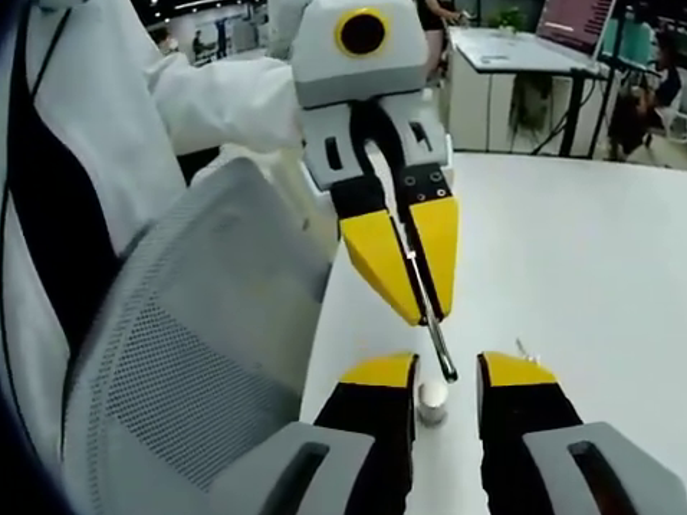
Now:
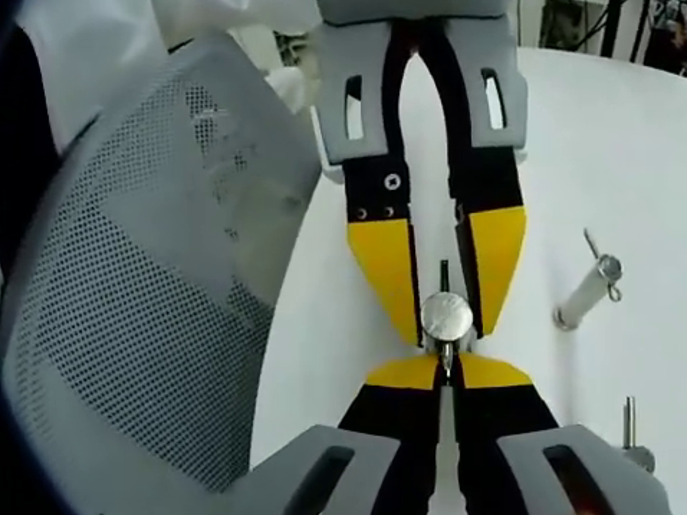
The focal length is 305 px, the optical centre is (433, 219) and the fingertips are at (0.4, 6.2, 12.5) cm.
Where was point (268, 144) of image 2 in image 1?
[285, 248]
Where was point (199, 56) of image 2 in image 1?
[229, 180]
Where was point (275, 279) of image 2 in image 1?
[301, 365]
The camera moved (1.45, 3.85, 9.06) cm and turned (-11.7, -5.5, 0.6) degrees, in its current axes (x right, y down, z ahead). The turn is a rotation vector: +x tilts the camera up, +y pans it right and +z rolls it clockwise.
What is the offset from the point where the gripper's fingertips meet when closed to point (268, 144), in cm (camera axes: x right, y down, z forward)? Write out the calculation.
Same point in image 1: (285, 248)
Lens distortion: too large to triangulate
Estimated depth: about 23.0 cm
Right of the camera: about -14.3 cm
Down from the camera: about -6.5 cm
Offset = (right, down, depth) - fingertips = (-14.3, -6.5, 23.0) - (0.4, 6.2, 12.5) = (-14.7, -12.7, 10.5) cm
Between the fingers? no
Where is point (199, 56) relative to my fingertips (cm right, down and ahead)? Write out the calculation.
Same point in image 1: (229, 180)
Lens distortion: too large to triangulate
Estimated depth: about 15.8 cm
Right of the camera: about -18.2 cm
Down from the camera: about -12.6 cm
Offset = (right, down, depth) - fingertips = (-18.2, -12.6, 15.8) - (0.4, 6.2, 12.5) = (-18.6, -18.8, 3.3) cm
Between the fingers? no
